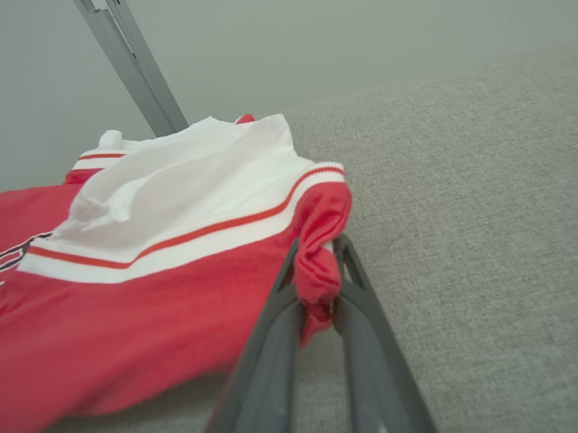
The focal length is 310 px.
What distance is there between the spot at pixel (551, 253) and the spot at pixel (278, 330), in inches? 5.0 in.
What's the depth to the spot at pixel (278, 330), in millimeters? 69 mm.
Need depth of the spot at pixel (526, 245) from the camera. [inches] 5.1 in.
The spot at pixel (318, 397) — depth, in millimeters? 109 mm.
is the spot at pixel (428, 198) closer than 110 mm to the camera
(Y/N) N.
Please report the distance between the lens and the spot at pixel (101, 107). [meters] 0.605 m.
